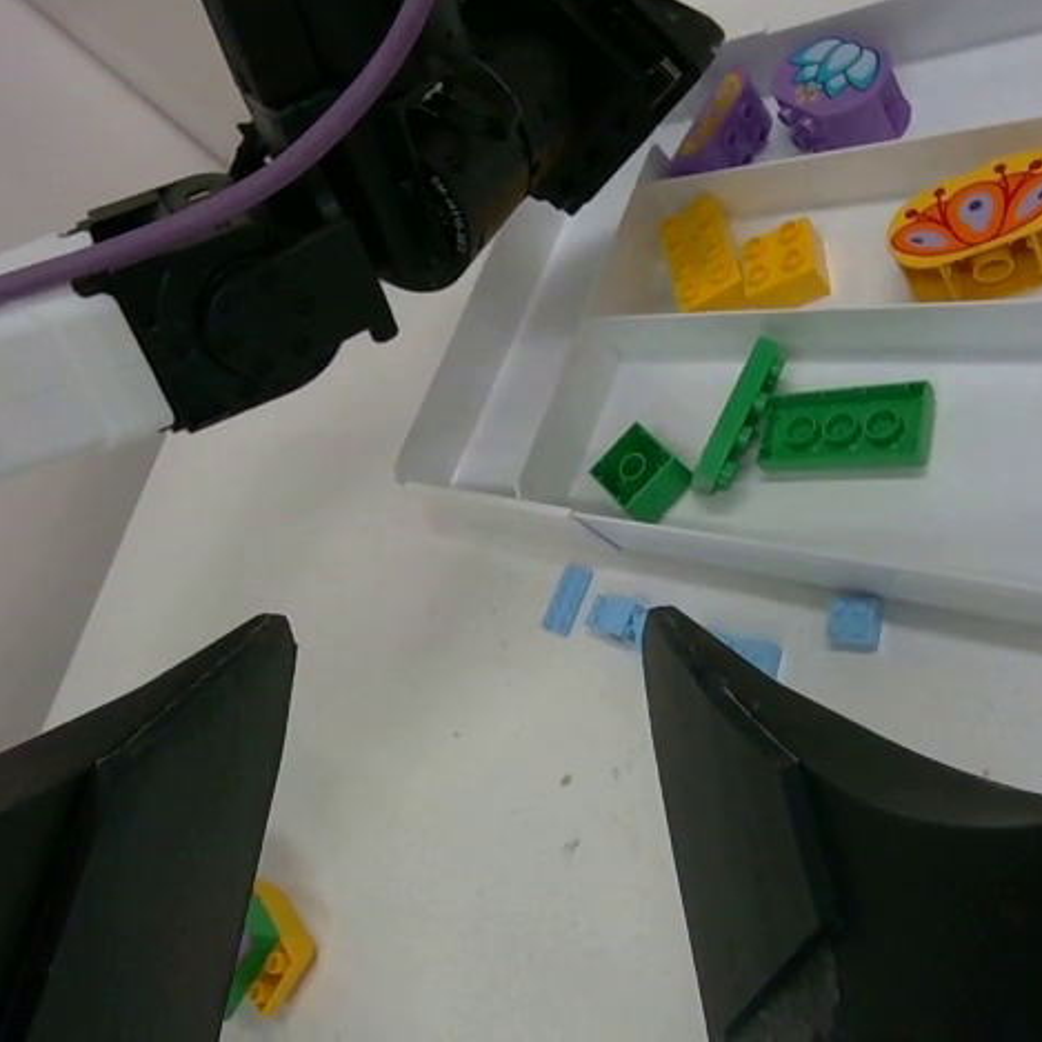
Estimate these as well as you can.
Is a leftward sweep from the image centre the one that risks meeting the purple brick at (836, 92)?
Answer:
No
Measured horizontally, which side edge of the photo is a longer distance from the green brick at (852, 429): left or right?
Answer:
Left
